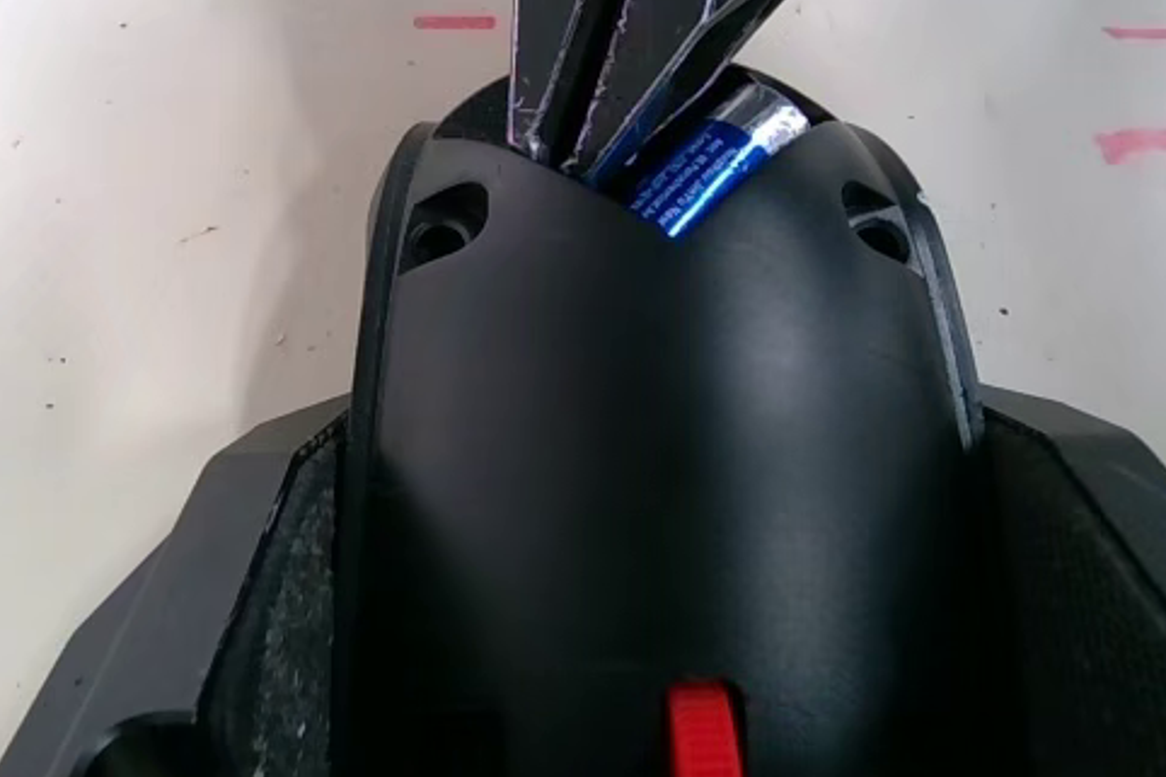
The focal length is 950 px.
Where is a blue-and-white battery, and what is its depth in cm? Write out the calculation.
Position in the image: (755, 124)
Edges: (644, 216), (786, 99)
Apparent size = √((786 - 644)² + (216 - 99)²) = 184 px
True size ≈ 1.8 cm
Depth = focal length · true size / apparent size = 950 · 1.8 / 184 = 9.3 cm
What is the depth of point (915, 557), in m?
0.081
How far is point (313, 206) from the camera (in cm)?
12.5
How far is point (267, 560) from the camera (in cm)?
6.6
